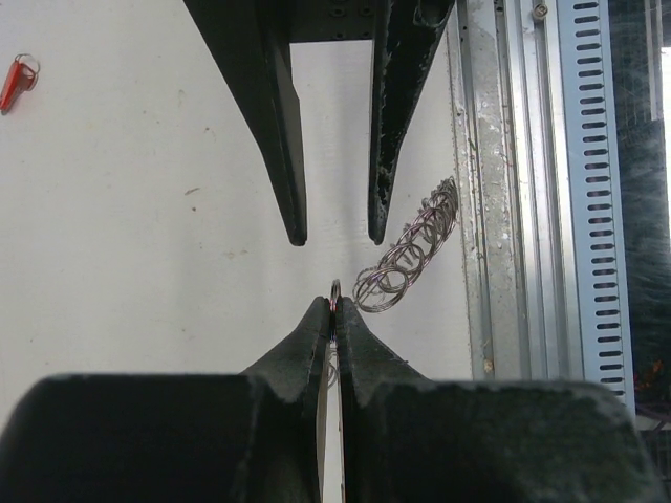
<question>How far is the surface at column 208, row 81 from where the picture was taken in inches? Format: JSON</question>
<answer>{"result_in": 14.4}</answer>
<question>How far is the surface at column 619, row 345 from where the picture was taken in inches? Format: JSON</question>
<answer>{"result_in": 13.1}</answer>
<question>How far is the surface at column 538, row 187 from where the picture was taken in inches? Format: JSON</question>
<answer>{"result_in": 13.2}</answer>
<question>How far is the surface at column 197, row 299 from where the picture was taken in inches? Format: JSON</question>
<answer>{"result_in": 14.6}</answer>
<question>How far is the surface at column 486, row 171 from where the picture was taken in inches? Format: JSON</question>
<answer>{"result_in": 13.4}</answer>
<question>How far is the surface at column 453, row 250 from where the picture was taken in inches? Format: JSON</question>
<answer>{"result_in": 13.5}</answer>
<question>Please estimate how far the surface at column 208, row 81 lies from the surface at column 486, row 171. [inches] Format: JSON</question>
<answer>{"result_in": 10.1}</answer>
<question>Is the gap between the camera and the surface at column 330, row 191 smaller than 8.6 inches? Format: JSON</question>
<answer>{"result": false}</answer>
